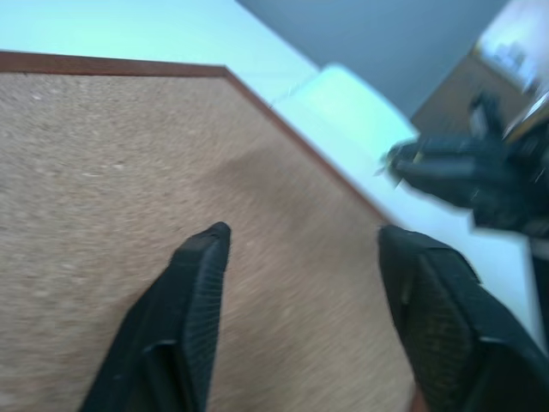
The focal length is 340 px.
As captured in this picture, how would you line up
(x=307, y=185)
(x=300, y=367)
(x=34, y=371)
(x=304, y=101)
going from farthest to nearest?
(x=304, y=101)
(x=307, y=185)
(x=300, y=367)
(x=34, y=371)

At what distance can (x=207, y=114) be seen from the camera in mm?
249

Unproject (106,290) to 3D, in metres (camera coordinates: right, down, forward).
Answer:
(-0.062, 0.029, 0.123)

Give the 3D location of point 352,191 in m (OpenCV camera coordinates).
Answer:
(0.065, -0.016, 0.280)

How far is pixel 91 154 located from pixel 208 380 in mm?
134

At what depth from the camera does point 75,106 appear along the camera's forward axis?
18.2 cm

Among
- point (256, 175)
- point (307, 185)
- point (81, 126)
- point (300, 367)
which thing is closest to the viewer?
point (300, 367)

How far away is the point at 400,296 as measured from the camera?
0.272 feet

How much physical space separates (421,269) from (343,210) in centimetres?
18.4

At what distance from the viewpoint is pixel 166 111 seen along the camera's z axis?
0.225 metres

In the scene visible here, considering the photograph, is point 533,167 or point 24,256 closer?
point 24,256

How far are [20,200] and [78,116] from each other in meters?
0.068

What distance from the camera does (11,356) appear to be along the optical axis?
96 millimetres

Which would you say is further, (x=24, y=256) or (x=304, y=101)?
(x=304, y=101)

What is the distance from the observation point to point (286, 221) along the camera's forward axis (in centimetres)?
20.8

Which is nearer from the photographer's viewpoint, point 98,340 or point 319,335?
point 98,340

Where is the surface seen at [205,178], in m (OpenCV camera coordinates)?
(-0.040, -0.019, 0.197)

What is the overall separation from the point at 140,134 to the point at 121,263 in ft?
0.299

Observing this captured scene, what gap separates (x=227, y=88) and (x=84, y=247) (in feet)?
0.698

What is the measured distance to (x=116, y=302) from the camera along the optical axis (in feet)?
0.399

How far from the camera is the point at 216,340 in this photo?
86mm

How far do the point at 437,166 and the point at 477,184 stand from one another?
0.019 m

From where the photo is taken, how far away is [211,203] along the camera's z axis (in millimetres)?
184
